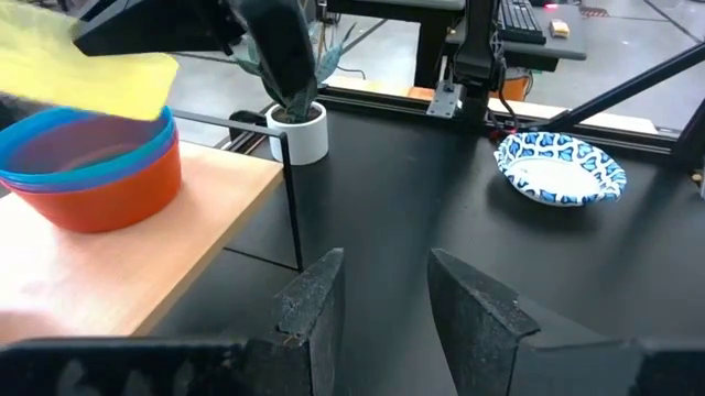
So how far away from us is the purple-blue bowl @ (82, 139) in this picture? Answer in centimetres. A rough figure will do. The depth is 30 centimetres.
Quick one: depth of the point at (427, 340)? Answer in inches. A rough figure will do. About 14 inches from the camera.
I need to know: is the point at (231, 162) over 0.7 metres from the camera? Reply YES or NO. NO
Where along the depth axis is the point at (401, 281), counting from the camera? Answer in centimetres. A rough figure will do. The point at (401, 281) sits about 42 centimetres away.
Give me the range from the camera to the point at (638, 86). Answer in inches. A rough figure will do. Its depth is about 24 inches.
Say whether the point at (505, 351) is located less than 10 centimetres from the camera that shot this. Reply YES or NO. YES
